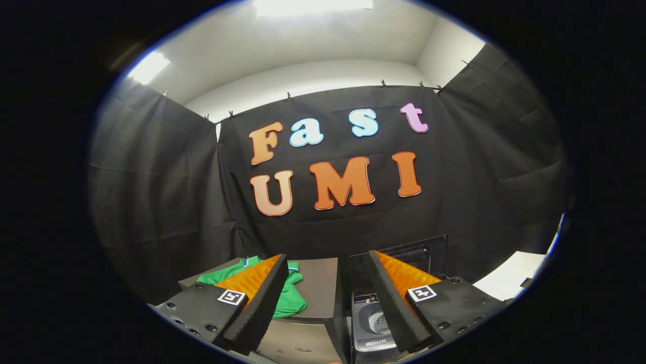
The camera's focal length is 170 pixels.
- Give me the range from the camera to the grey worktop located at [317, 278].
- 14.7 inches
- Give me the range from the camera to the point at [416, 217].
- 38.2 inches
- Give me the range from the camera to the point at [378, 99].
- 43.2 inches
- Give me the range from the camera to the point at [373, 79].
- 49.1 inches
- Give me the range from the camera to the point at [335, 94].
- 45.6 inches
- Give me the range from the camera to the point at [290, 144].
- 45.6 inches
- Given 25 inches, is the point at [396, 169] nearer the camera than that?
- no
